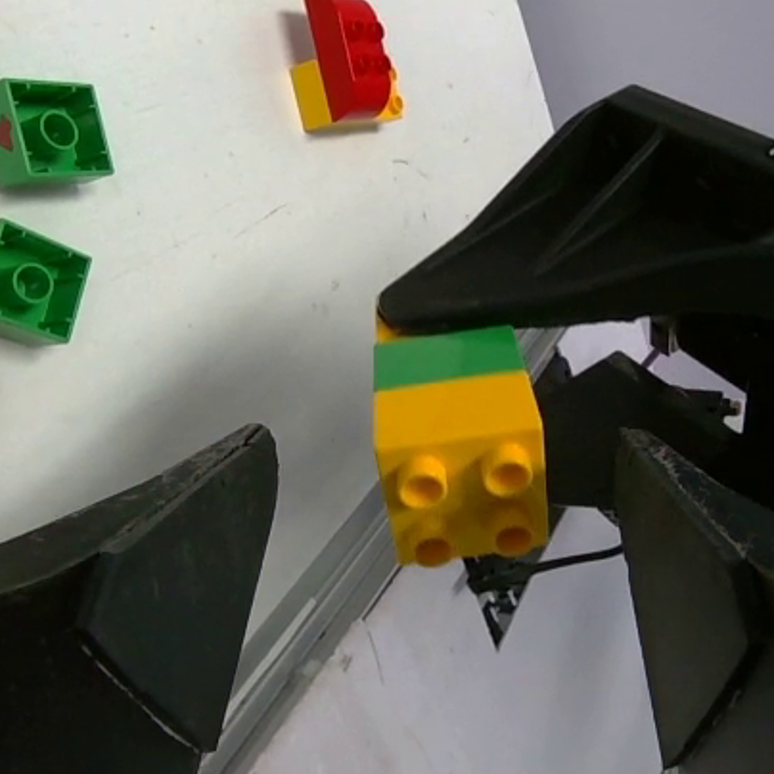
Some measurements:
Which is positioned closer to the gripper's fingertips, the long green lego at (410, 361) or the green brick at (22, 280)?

The long green lego

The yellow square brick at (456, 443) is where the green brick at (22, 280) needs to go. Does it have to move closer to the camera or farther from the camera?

Closer

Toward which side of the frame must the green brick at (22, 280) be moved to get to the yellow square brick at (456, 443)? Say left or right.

Right

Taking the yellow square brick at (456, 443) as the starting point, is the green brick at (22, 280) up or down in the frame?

Up

